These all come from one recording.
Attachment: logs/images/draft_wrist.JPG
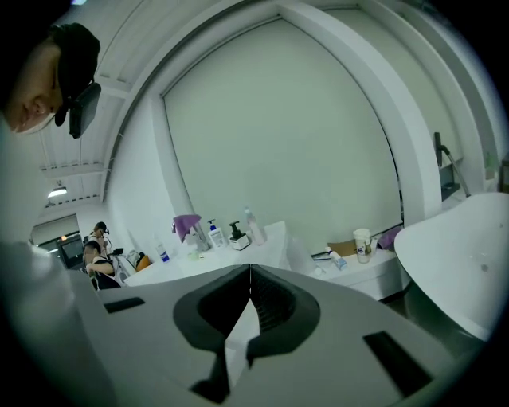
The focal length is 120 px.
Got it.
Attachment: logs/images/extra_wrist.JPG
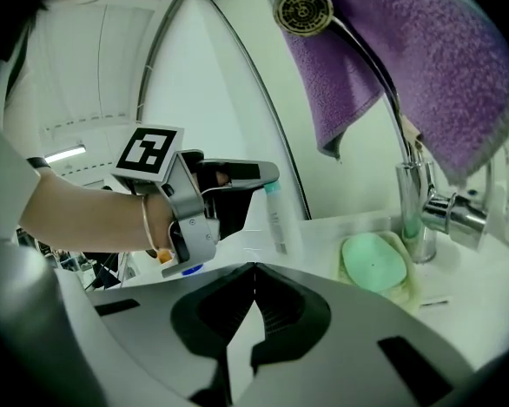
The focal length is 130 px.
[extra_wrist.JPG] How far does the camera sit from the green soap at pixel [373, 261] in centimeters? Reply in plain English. I'd estimate 9.9 centimetres.
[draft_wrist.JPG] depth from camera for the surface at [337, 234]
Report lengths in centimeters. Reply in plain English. That's 66.8 centimetres.
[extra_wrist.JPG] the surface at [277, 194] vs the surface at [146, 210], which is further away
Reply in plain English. The surface at [277, 194] is further.
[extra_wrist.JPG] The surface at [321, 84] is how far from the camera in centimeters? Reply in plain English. The depth is 6.1 centimetres.
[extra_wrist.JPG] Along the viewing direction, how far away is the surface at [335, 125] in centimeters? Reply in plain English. 7.3 centimetres from the camera.
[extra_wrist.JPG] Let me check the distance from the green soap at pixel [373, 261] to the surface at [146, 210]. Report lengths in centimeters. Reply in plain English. Looks like 23.7 centimetres.
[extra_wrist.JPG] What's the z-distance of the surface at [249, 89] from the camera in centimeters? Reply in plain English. 35.2 centimetres or so.
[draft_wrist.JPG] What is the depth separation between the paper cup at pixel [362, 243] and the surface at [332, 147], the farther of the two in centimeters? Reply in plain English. Around 11.4 centimetres deeper.
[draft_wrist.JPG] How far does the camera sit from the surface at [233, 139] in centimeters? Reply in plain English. It's roughly 76.7 centimetres from the lens.
